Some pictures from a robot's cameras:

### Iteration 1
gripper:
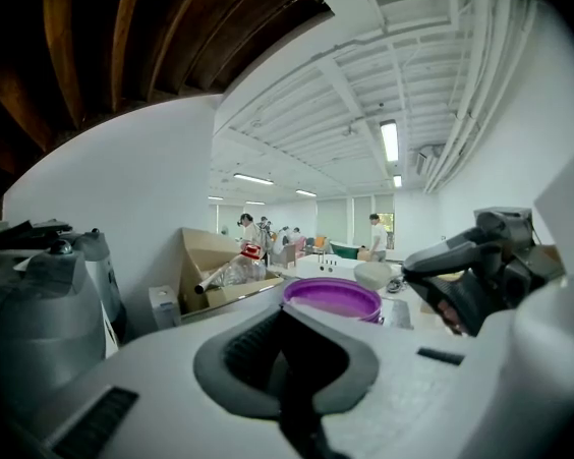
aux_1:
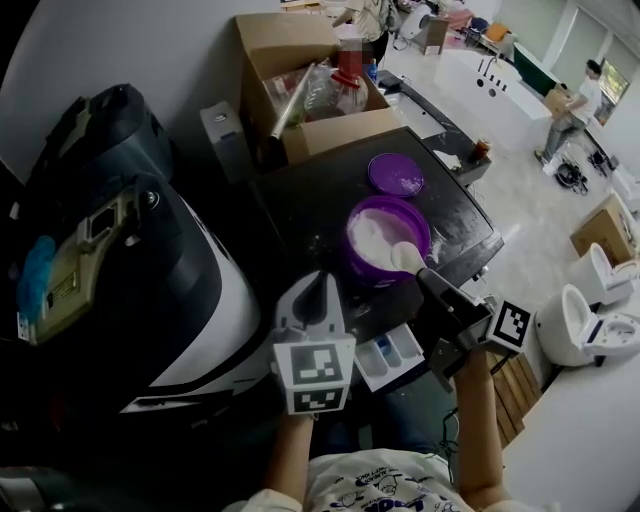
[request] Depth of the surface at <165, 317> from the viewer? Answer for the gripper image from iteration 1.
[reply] I'd estimate 64.5 centimeters.
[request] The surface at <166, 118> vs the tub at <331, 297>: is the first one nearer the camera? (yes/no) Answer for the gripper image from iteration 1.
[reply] No.

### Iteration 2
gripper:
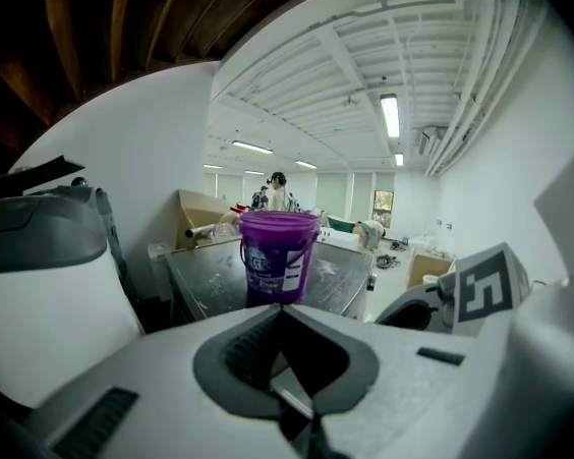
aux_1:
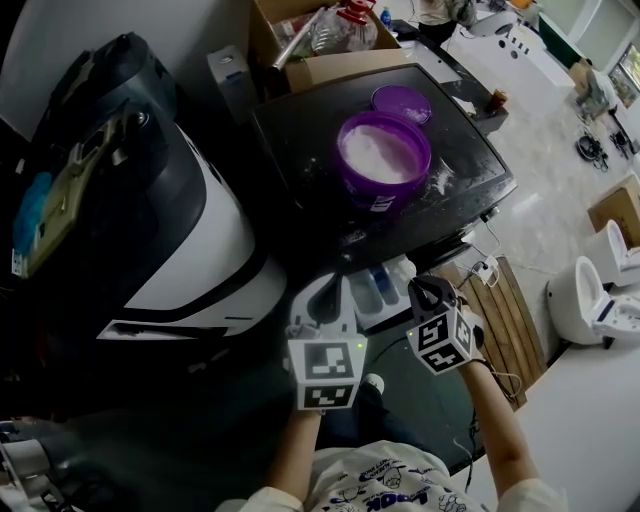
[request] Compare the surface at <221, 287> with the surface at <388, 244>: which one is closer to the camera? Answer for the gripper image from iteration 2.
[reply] The nearer one is the surface at <221, 287>.
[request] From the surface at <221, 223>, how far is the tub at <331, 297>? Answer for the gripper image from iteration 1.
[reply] Roughly 621.0 centimeters in a straight line.
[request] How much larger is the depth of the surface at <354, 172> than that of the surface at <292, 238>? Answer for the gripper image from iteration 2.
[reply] Something like 500.5 centimeters.
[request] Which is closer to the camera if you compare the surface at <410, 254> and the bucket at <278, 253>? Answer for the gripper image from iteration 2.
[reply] The bucket at <278, 253>, by the look of it.
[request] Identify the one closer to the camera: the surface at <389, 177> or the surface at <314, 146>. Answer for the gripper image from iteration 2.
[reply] I'd say the surface at <314, 146>.
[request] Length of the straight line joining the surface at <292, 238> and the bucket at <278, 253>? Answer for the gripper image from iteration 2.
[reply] About 3.5 centimeters apart.
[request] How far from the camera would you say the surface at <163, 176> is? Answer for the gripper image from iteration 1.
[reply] 98.0 centimeters from the camera.
